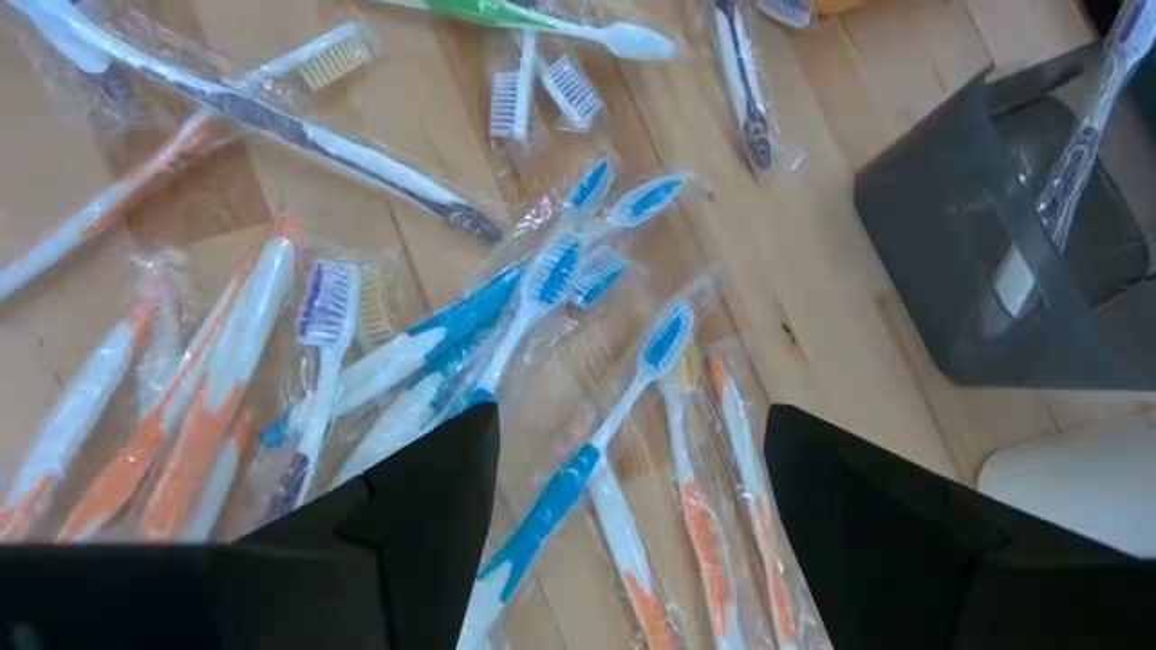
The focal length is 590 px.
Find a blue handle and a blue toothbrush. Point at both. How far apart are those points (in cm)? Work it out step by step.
Blue handle: pixel (560, 497), depth ≈ 21.1 cm
Blue toothbrush: pixel (660, 352), depth ≈ 22.4 cm
Offset across the image ≈ 6.4 cm
Depth offset = 22.4 - 21.1 = 1.3 cm
Straight-line distance = √(offset across the image² + depth offset²) = √(6.4² + 1.3²) = 6.5 cm
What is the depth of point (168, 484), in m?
0.18
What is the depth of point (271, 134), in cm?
21.4
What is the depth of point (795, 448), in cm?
9.3
